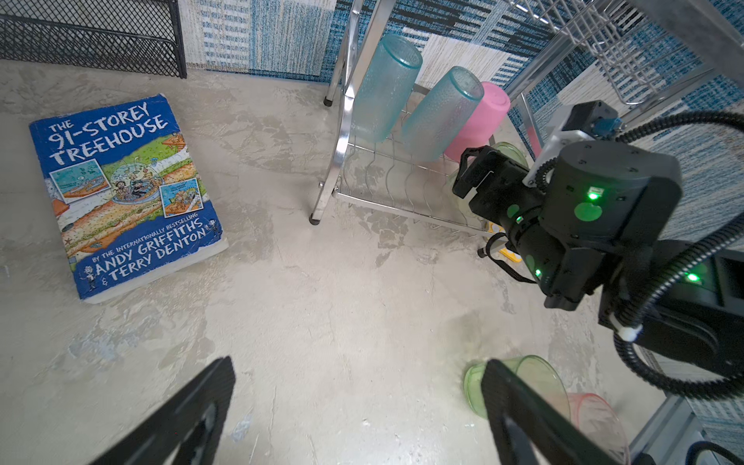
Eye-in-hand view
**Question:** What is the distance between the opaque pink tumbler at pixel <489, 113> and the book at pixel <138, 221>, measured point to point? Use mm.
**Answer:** The distance is about 465 millimeters.

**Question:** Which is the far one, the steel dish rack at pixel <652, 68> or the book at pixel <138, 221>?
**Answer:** The steel dish rack.

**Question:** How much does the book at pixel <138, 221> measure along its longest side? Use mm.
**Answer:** It's 200 millimeters long.

